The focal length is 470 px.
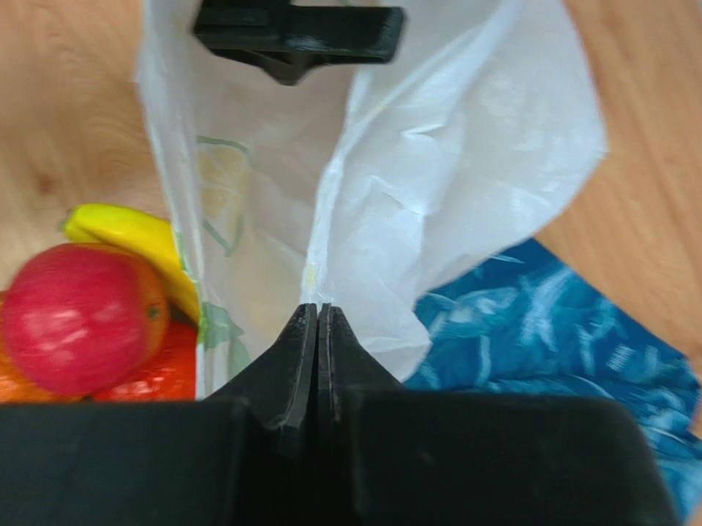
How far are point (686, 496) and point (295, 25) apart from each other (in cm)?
47.9

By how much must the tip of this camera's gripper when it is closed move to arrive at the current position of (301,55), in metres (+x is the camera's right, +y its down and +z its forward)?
(-0.011, -0.113, 0.068)

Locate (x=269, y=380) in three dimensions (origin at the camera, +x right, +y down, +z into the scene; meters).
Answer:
(-0.015, 0.022, 0.086)

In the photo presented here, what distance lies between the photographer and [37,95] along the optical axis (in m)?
0.316

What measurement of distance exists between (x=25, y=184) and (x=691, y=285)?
0.570 metres

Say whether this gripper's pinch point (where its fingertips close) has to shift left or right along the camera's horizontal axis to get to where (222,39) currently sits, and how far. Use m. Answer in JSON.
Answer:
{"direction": "left", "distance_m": 0.047}

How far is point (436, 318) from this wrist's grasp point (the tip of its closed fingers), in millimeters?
253

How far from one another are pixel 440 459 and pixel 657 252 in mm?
502

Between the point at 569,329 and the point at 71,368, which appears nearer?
the point at 71,368

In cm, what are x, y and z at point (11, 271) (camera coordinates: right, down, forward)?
(-23.8, 0.6, 31.1)

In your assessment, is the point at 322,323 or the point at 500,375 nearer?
the point at 322,323

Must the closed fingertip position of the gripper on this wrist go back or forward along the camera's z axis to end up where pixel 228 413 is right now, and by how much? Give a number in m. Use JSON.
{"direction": "back", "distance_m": 0.115}

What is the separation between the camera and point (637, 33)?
44.7cm

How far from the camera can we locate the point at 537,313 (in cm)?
41.0

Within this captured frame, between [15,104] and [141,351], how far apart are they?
0.218 meters

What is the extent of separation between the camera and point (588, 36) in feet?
1.425

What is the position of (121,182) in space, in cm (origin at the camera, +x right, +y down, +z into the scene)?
(-16.8, -5.9, 33.1)

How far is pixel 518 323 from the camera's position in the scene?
1.332 ft

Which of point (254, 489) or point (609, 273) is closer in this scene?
point (254, 489)

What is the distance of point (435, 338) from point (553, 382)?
0.339 ft

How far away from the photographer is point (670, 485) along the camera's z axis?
417mm

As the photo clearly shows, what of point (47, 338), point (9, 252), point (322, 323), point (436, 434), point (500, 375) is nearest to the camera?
point (436, 434)

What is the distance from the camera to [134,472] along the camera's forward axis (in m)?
0.030

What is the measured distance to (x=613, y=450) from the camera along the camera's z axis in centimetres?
3.2

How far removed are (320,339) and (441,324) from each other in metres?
0.289

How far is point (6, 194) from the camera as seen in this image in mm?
311

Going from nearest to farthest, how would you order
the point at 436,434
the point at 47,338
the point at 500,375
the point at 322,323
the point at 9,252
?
the point at 436,434
the point at 322,323
the point at 47,338
the point at 9,252
the point at 500,375
